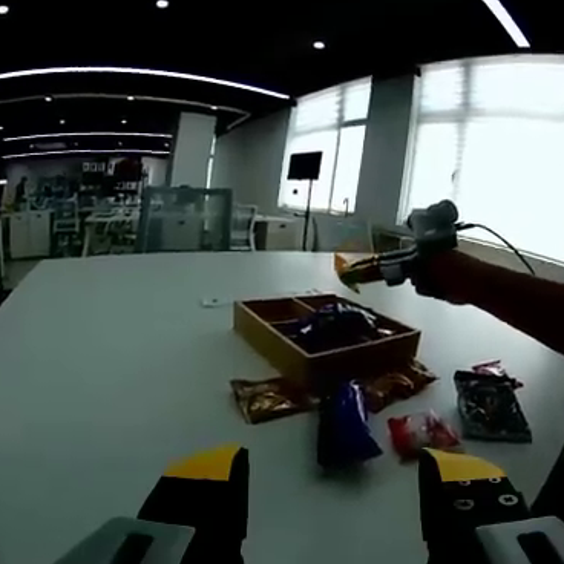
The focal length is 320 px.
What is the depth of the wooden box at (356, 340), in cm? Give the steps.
True size ~ 24.6 cm
Endpoints: (247, 340), (419, 340)
Size in pixels = 419 - 247 = 172 px
Depth = focal length * true size / size in pixels = 320 * 24.6 / 172 = 45.8 cm
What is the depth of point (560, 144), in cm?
175.8
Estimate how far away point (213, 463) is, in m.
0.088
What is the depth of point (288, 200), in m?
4.297
